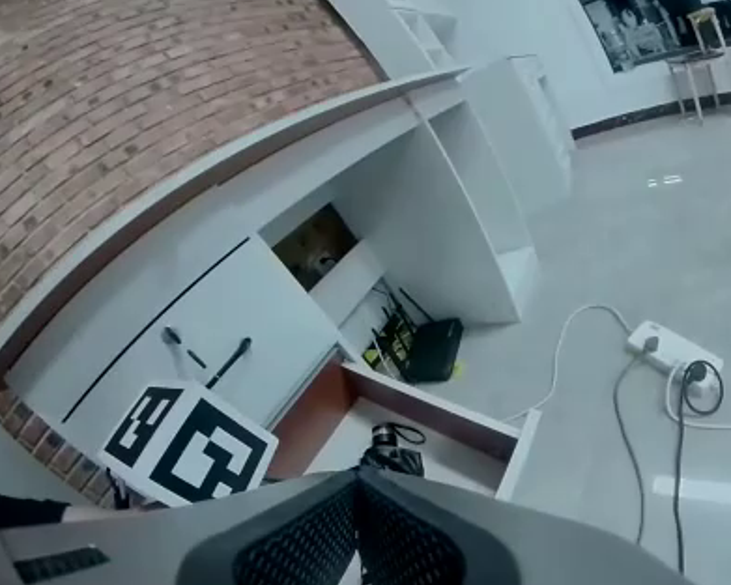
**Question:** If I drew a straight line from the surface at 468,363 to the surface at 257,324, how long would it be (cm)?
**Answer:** Roughly 67.6 cm in a straight line.

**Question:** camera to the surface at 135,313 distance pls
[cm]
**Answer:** The camera is 24.5 cm from the surface at 135,313.

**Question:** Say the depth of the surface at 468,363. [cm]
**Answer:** Depth: 80.6 cm.

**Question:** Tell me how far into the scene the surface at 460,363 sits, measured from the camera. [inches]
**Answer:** Close to 32.4 in.

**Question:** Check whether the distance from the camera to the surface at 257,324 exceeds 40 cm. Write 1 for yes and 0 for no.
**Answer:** 0

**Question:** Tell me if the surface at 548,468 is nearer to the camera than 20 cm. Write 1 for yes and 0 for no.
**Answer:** 0

